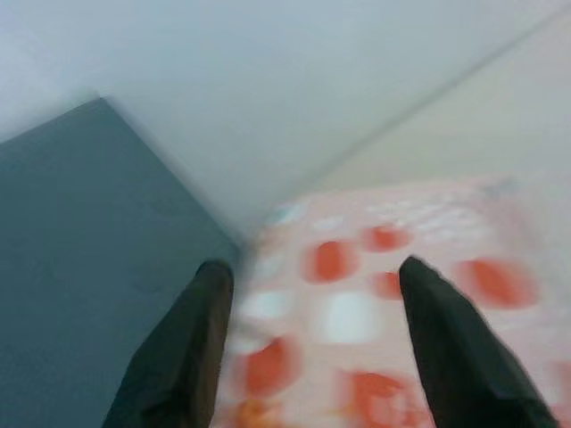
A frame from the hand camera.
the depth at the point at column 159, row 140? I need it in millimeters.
777 mm
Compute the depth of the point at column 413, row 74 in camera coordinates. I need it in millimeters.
833 mm
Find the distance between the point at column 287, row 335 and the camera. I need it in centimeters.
28.8 cm
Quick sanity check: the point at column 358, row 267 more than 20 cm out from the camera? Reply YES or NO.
YES
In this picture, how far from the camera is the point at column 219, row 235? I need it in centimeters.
81.0 cm
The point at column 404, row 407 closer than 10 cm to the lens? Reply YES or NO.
NO
